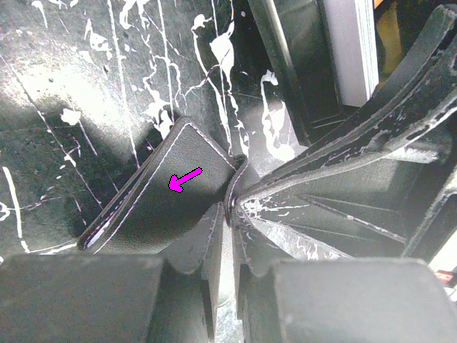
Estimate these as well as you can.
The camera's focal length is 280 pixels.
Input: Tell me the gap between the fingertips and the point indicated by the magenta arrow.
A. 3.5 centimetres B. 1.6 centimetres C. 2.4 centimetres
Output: A
